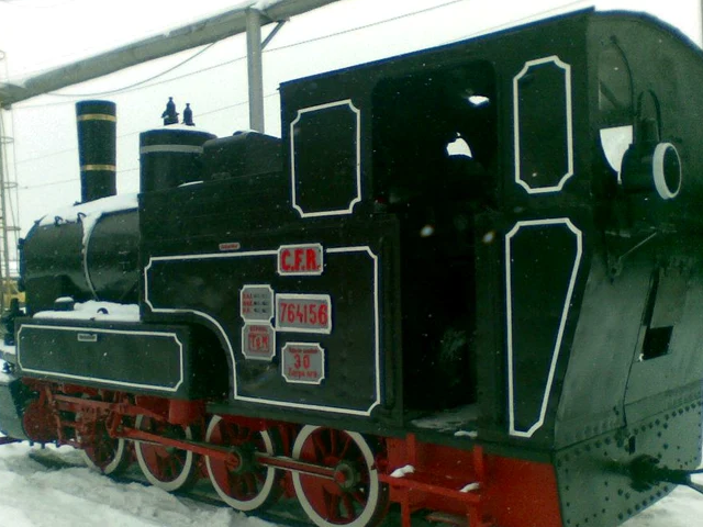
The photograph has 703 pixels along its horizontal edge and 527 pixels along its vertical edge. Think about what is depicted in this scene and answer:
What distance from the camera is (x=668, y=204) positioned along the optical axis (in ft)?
10.8

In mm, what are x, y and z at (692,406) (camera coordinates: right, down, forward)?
(1919, 807, 4069)

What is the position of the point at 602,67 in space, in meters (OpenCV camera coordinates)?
(0.98, -0.77, 2.85)

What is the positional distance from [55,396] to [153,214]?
219 centimetres

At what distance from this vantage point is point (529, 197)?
9.35 ft

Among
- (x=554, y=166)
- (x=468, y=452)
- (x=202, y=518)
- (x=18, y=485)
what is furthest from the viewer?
(x=18, y=485)

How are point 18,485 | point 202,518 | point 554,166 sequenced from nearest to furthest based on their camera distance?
point 554,166 → point 202,518 → point 18,485

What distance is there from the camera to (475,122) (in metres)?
4.34

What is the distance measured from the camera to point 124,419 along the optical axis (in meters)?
5.52

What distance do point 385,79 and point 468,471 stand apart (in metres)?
1.84

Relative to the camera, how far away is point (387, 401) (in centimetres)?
330

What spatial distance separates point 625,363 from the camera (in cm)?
326

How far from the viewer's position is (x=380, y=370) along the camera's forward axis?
331 cm

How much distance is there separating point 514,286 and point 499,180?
0.43m

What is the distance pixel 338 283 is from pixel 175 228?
4.54 feet

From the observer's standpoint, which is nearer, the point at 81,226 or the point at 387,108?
the point at 387,108

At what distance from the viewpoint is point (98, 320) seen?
197 inches

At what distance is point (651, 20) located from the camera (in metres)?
3.22

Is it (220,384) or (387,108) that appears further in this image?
(220,384)

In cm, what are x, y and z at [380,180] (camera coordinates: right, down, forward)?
(14, -40, 352)

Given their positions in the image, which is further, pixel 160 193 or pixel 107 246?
pixel 107 246

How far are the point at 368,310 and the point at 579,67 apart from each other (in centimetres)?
138

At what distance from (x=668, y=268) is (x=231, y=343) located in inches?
89.5
